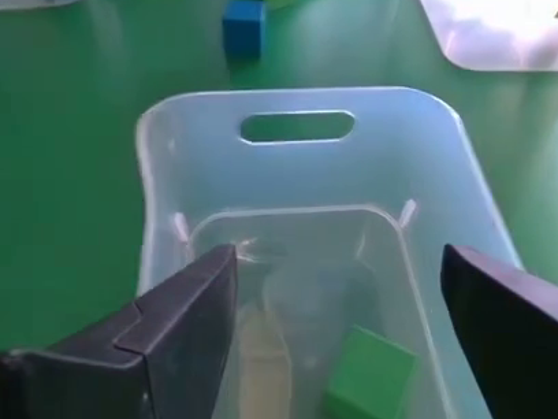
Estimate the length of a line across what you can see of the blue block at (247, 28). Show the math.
True size ≈ 3.1 cm
Edges: (223, 28), (264, 28)
Size in the image = 264 - 223 = 41 px
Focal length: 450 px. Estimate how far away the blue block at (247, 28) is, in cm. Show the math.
Distance from the camera = focal length × true size / size in the image = 450 × 3.1 / 41 = 34.0 cm
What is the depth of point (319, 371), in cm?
20.3
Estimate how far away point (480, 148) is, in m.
0.301
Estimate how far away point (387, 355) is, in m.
0.176
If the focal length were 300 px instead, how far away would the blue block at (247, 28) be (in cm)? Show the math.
Distance from the camera = focal length × true size / size in the image = 300 × 3.1 / 41 = 22.7 cm
